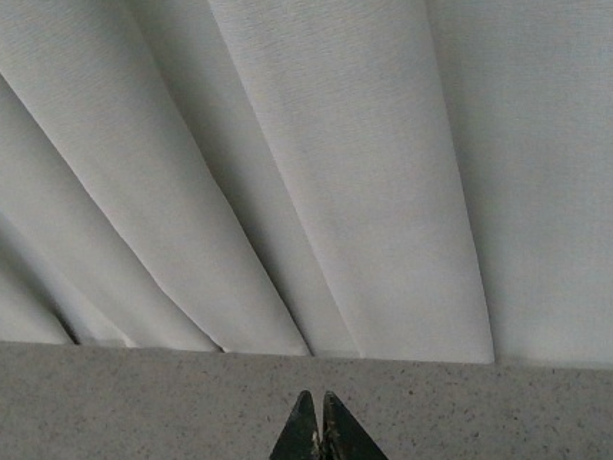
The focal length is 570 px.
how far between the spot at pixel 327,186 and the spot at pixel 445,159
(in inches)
2.3 inches.
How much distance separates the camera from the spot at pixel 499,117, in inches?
11.7 inches.
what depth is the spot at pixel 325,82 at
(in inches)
10.0 inches.
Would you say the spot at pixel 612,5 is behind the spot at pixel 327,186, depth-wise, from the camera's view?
No.
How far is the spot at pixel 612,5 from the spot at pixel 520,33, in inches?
1.5 inches.
